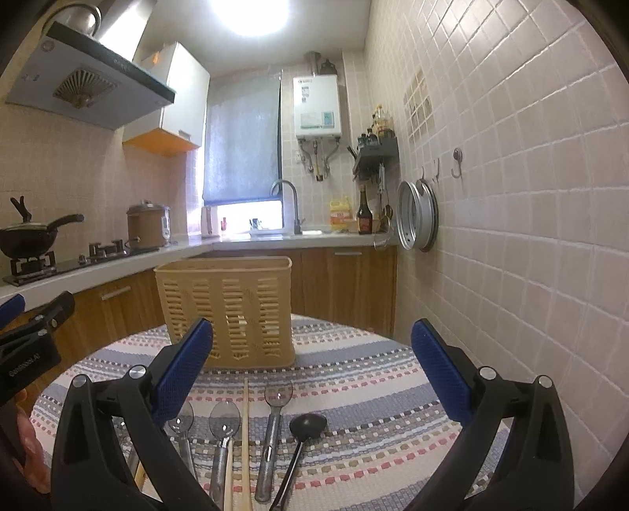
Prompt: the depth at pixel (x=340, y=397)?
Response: 25.3 centimeters

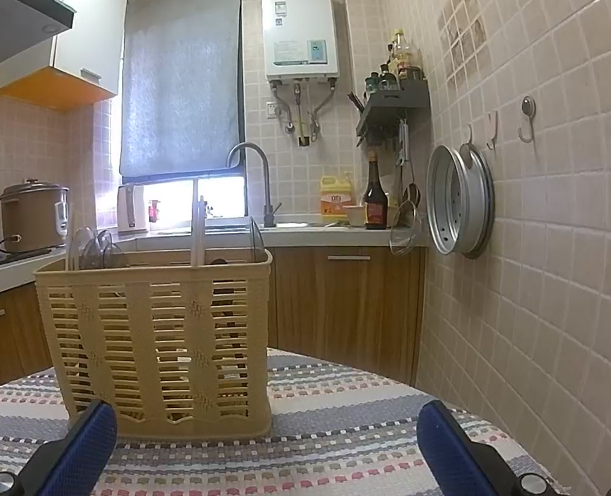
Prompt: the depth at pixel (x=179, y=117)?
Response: 178.4 centimeters

